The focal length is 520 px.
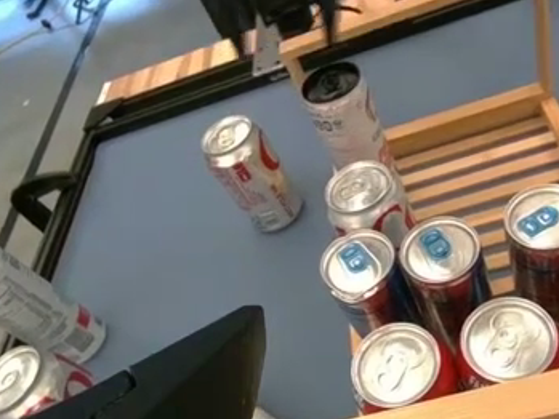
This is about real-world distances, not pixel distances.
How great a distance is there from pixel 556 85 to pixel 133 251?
0.555 metres

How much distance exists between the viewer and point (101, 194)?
803 mm

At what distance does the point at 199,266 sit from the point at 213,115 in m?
0.298

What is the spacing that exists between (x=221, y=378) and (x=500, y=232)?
1.448 ft

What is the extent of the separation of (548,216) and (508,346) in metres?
0.089

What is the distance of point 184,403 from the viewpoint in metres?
0.074

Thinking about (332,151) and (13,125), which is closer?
(332,151)

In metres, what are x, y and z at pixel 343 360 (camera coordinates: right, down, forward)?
(0.057, 0.135, 0.455)

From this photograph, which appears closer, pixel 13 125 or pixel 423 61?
pixel 423 61

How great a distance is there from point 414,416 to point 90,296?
51.2 cm

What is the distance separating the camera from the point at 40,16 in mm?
4579

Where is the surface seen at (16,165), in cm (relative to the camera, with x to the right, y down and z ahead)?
(-136.3, -22.6, 303.1)

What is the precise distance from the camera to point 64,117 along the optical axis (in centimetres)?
318.2

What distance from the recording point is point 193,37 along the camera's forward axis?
3.214 m

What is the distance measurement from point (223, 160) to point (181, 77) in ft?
1.435

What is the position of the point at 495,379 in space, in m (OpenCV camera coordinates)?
(0.116, 0.092, 0.261)

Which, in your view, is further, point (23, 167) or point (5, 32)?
point (5, 32)

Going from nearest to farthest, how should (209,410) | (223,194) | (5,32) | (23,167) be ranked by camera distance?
1. (209,410)
2. (223,194)
3. (23,167)
4. (5,32)

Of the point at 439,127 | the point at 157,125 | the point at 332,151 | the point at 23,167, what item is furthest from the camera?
the point at 23,167

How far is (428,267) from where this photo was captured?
31.4cm

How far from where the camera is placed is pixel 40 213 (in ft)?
2.759

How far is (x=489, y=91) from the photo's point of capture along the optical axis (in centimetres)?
62.6

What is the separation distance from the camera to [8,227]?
262.7 cm
